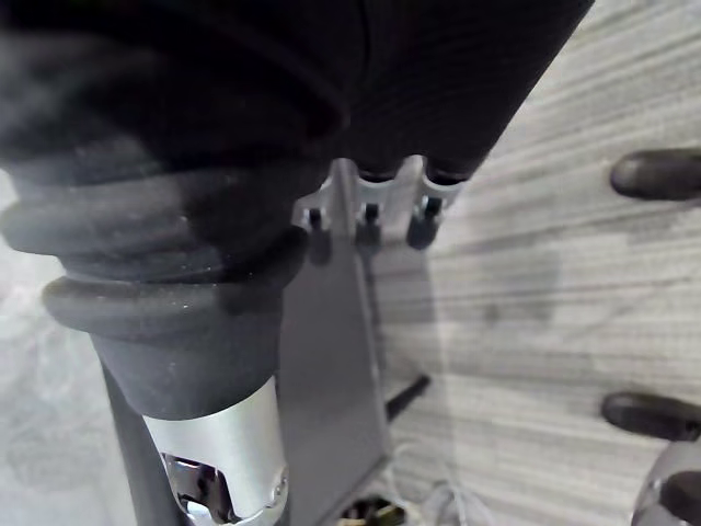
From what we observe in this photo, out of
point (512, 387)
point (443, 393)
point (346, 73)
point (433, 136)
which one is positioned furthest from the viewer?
point (443, 393)

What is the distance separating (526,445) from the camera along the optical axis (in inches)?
25.34

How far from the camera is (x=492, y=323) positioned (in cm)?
64.4

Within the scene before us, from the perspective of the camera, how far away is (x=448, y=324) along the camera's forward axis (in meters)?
0.703

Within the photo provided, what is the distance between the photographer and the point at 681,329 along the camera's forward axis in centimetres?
46.9

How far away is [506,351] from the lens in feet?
2.085

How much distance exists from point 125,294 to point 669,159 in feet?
2.091

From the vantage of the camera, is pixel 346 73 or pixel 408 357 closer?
pixel 346 73

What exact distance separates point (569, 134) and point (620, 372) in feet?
1.266

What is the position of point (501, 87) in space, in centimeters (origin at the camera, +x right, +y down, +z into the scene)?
(3.3, -3.9, 6.8)

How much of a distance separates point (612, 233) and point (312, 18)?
618mm

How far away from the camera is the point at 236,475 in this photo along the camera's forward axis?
0.240 feet

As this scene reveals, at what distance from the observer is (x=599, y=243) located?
1.693 feet

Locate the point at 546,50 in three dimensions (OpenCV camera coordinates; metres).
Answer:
(0.038, -0.042, 0.061)

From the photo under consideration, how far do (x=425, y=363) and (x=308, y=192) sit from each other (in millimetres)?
749

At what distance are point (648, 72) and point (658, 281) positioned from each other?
292 mm

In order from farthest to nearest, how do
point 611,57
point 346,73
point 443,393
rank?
point 443,393
point 611,57
point 346,73

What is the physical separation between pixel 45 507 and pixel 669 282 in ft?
2.466

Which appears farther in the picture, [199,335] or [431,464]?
[431,464]

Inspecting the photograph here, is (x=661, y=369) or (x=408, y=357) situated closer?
(x=661, y=369)

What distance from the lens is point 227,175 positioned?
0.165 ft

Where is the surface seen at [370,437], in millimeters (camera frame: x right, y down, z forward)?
(49, 275, 562)

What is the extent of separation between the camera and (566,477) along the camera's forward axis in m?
0.605
